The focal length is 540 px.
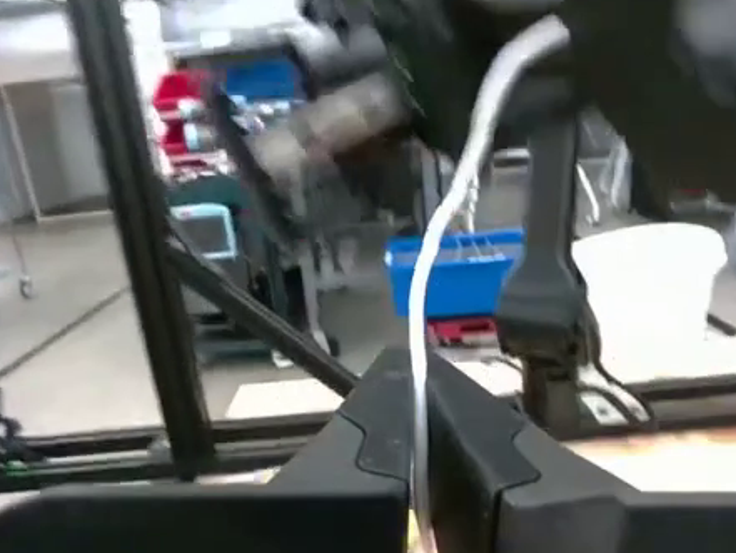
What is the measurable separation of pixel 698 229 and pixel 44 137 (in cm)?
539.4

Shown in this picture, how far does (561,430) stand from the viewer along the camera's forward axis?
514 mm

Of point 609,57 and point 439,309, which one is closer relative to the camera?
point 609,57

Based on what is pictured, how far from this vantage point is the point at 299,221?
0.523ft

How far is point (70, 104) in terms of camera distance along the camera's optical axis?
503.0 cm

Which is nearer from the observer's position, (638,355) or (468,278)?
(638,355)

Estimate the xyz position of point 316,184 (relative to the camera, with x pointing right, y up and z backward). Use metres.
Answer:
(-0.015, 0.027, -0.158)

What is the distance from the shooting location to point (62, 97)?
500.3 centimetres

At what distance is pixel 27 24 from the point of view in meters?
4.594

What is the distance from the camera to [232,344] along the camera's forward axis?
2.438m

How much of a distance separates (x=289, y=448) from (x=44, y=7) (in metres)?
5.474

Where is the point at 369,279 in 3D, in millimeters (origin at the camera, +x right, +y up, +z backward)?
(8, -17, -2674)

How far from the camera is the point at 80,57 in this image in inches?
16.48

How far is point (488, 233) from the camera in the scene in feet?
7.284

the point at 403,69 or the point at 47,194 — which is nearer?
the point at 403,69

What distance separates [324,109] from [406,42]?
0.029 metres

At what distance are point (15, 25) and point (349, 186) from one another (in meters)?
5.761
